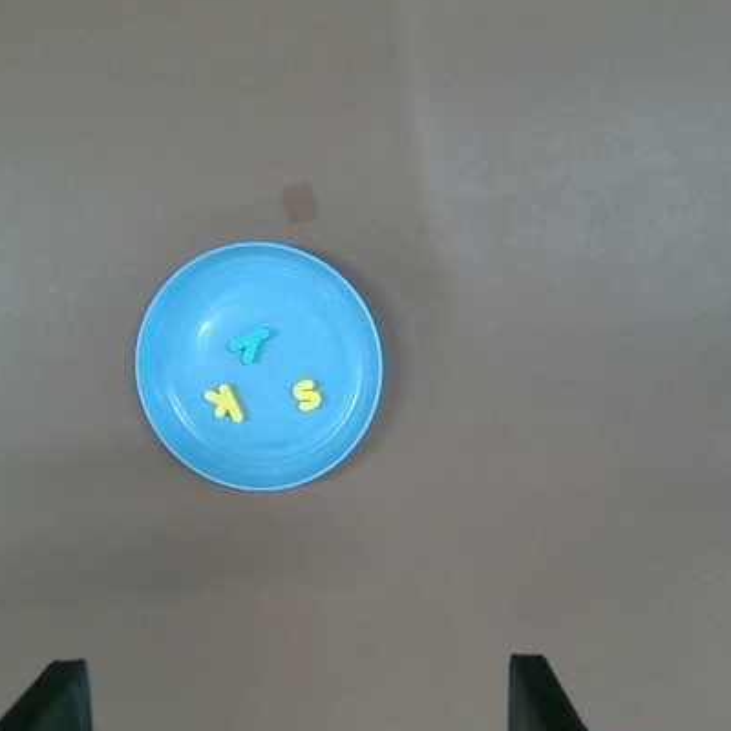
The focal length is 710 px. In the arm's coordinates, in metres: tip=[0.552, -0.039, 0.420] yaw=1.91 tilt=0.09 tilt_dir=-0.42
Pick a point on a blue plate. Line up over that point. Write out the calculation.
Blue plate: pixel (258, 353)
Where the gripper would land: (365, 403)
Error right in the image: about -0.087 m
Error up in the image: about 0.040 m
Image right, in the arm's axes = (cos(yaw), sin(yaw)) = (cos(1.91), sin(1.91)) = (-0.333, 0.943)
Image up, in the arm's axes = (-sin(yaw), cos(yaw)) = (-0.943, -0.333)
Move = error right * image right + error up * image up = -0.087 * (-0.333, 0.943) + 0.040 * (-0.943, -0.333) = (-0.009, -0.095) m
Goal = tip + move = (0.552, -0.039) + (-0.009, -0.095) = (0.543, -0.134) m
Length of the move = sqrt((-0.009)^2 + (-0.095)^2) = 0.095 m
Already lined up (within 0.02 m)? 0.095 >= 0.02, so no
